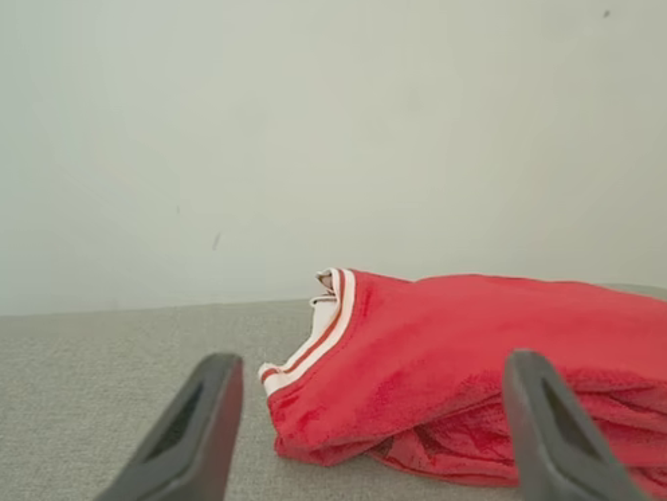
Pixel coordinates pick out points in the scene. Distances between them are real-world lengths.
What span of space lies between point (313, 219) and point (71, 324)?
0.815 feet

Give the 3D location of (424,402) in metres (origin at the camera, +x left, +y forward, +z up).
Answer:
(-0.040, 0.289, -0.068)

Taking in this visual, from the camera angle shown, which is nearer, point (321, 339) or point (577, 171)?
point (321, 339)

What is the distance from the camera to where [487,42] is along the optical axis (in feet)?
1.95

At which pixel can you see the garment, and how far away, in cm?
(477,376), 28.5 cm

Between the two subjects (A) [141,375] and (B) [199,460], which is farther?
(A) [141,375]

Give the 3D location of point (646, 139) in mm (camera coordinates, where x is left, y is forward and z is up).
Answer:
(-299, 619, 107)

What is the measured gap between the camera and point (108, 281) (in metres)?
0.69

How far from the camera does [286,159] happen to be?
63.7 centimetres

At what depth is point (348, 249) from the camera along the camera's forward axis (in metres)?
0.67

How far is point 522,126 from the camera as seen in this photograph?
618 millimetres

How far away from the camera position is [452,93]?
0.61 m

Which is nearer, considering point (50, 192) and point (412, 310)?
point (412, 310)

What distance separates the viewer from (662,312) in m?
0.33

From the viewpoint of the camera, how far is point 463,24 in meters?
0.59

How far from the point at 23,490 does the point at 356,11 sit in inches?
17.81

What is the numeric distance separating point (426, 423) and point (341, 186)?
1.208ft

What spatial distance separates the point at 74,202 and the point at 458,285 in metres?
0.44
